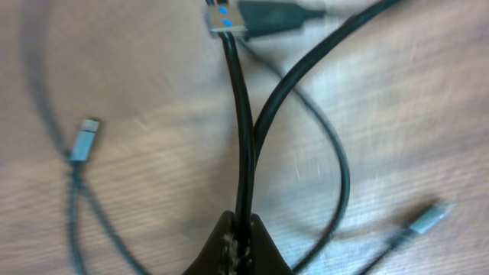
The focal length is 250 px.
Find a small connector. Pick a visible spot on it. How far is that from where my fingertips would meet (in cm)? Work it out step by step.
Where the fingertips would meet: at (242, 225), depth ≈ 9.5 cm
Small connector: at (85, 137), depth ≈ 16.2 cm
Forward = object depth − fingertip depth = 16.2 − 9.5 = 6.7 cm
Right of the fingertips ≈ -10.4 cm
Down from the fingertips ≈ -3.4 cm
Total distance = √(forward² + right² + down²) = √(6.7² + (-10.4)² + (-3.4)²) = 12.8 cm
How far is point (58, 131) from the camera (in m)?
0.164
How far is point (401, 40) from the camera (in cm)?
13.8
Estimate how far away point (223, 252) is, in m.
0.064
